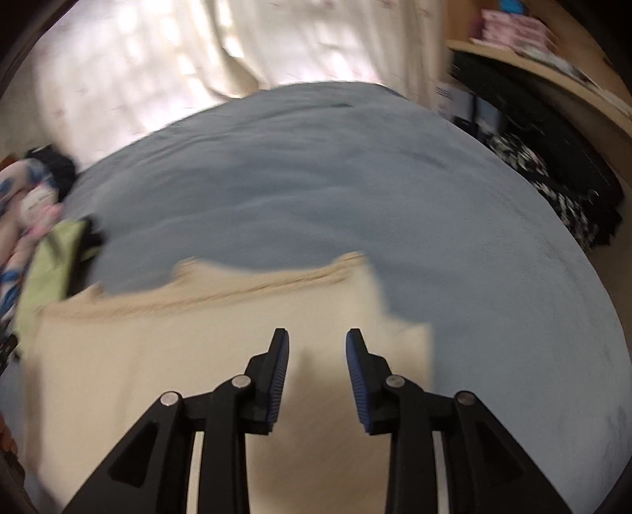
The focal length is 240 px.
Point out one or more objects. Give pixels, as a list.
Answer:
- shelf (553,71)

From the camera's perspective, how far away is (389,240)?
0.803 ft

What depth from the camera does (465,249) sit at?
0.744 ft

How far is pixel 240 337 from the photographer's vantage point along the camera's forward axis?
19.1cm

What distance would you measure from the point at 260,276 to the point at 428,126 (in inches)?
18.30

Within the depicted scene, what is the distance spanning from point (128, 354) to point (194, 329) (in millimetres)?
93

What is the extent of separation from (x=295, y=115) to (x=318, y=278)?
1.551ft

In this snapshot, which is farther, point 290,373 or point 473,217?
point 473,217

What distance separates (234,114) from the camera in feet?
1.93

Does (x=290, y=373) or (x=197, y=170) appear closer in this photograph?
(x=290, y=373)

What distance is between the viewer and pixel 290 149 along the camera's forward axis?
384 mm

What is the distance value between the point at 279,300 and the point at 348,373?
0.09m

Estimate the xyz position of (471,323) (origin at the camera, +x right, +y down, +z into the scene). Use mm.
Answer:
(135, 44, 180)

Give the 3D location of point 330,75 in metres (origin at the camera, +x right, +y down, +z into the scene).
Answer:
(0.055, -0.846, 0.789)

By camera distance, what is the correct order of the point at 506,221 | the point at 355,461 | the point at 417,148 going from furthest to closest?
1. the point at 417,148
2. the point at 506,221
3. the point at 355,461

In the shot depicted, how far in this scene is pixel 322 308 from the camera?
200 millimetres

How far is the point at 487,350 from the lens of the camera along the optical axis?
0.532 ft

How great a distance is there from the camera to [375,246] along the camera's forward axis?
0.24 m
